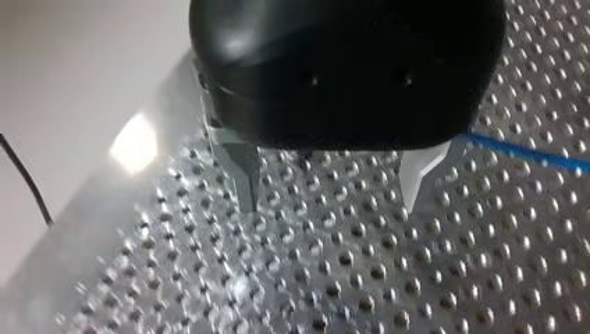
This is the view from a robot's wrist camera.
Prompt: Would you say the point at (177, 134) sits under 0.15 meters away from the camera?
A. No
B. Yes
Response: A

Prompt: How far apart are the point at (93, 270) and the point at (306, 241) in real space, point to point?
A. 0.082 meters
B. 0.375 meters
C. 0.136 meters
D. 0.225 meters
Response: C

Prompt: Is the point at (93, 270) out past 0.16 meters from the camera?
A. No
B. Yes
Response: B

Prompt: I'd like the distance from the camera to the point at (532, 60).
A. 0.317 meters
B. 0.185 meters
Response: A

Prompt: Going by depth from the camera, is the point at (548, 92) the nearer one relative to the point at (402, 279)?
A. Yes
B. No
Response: B

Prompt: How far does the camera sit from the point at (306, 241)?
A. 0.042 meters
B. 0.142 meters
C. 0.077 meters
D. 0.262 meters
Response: D

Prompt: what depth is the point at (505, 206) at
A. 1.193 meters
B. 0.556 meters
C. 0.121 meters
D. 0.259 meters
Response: D

